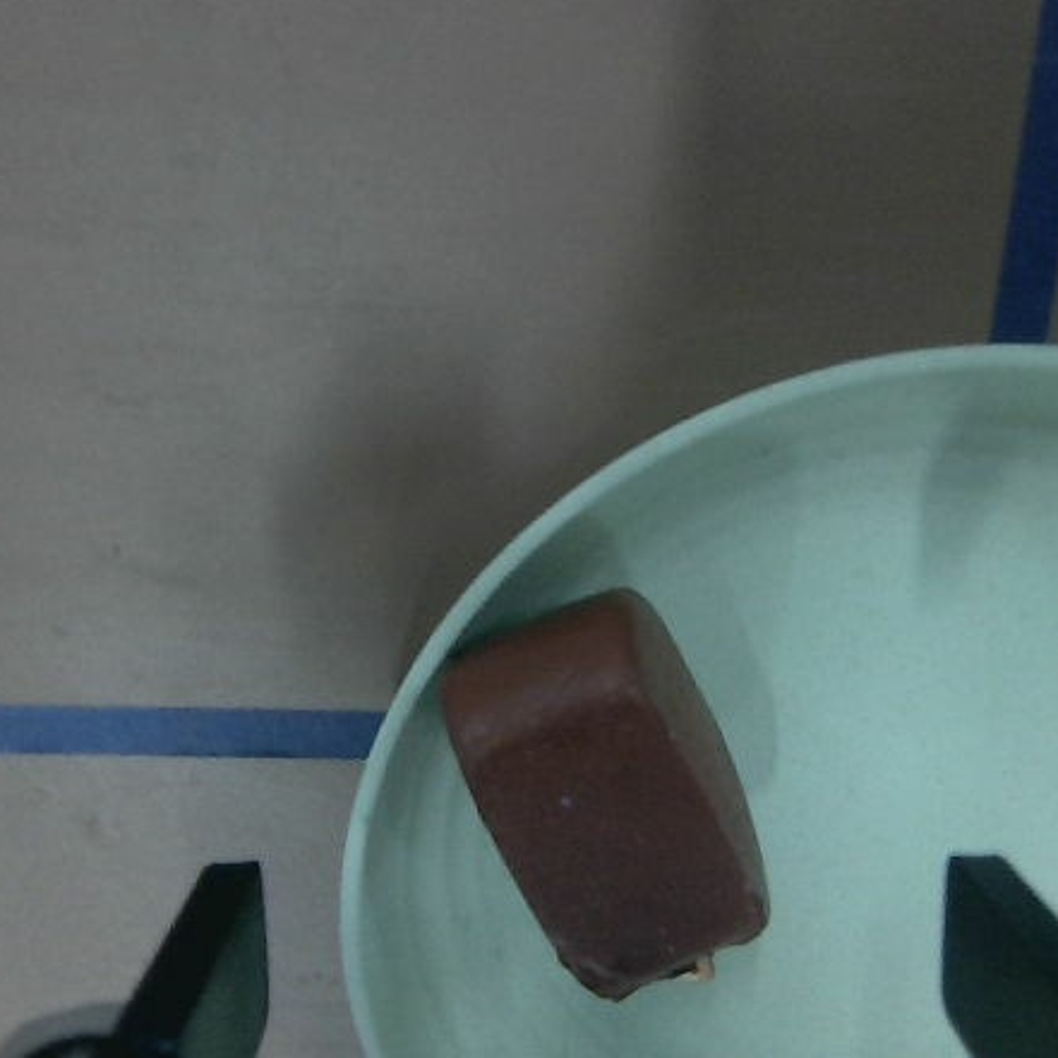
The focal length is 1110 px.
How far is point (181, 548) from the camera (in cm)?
19.3
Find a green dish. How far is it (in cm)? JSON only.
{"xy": [984, 629], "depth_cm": 19.8}
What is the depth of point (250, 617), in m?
0.197
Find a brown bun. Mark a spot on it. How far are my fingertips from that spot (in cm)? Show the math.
Where the fingertips would meet: at (596, 884), depth ~ 16.0 cm
Brown bun: at (608, 792), depth ~ 15.8 cm
Ahead = object depth - fingertip depth = 15.8 - 16.0 = -0.2 cm
Right of the fingertips ~ 0.1 cm
Down from the fingertips ~ -1.4 cm
Straight-line distance = sqrt(ahead**2 + right**2 + down**2) = sqrt((-0.2)**2 + 0.1**2 + (-1.4)**2) = 1.4 cm
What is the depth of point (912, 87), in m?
0.174
